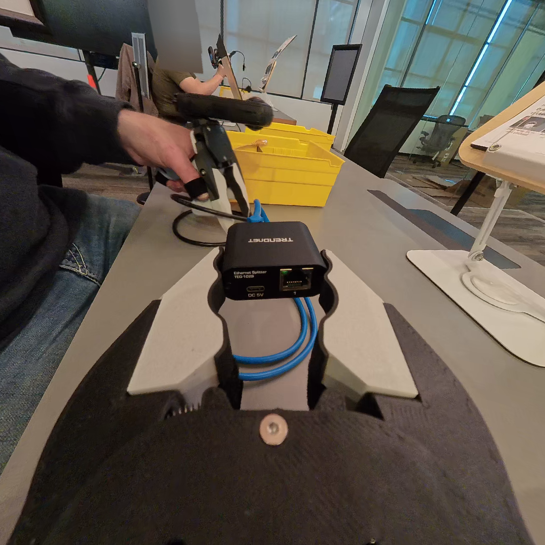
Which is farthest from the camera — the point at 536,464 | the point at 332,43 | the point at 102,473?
the point at 332,43

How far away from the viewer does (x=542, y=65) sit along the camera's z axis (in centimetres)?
428.3

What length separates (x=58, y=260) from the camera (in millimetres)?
260

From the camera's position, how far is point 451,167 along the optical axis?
485.5 cm

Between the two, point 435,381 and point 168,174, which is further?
point 168,174

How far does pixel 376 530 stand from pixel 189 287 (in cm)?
8.7

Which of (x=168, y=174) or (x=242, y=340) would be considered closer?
(x=242, y=340)

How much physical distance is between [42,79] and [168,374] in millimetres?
420

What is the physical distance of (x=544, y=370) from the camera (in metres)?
0.251

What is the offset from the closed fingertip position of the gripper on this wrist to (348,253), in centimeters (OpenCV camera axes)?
(12.8, -1.6, 23.5)

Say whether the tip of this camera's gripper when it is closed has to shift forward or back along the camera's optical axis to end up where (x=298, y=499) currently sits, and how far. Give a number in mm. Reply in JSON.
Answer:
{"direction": "back", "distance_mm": 112}

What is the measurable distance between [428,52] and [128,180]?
5740mm

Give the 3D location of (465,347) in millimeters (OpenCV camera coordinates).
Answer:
(220, 86, 261)

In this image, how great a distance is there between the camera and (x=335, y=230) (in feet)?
1.475

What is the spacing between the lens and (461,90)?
15.426 feet

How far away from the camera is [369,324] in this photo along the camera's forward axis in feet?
0.265

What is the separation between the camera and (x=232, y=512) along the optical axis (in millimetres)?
39

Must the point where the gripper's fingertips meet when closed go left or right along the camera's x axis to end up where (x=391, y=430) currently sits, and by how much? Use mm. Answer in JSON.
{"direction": "right", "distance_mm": 25}

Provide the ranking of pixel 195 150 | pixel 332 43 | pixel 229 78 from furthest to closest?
pixel 332 43, pixel 229 78, pixel 195 150

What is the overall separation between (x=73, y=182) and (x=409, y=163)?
554.2 centimetres

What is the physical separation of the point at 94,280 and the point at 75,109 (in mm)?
214

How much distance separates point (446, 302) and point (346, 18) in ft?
19.111

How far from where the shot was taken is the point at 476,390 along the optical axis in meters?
0.221

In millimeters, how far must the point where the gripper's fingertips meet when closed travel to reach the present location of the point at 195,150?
234

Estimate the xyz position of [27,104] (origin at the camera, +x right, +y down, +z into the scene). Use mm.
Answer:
(-295, -202, 275)

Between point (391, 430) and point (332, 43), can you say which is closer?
point (391, 430)

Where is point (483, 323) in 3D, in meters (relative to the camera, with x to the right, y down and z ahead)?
(0.270, 0.065, 0.292)
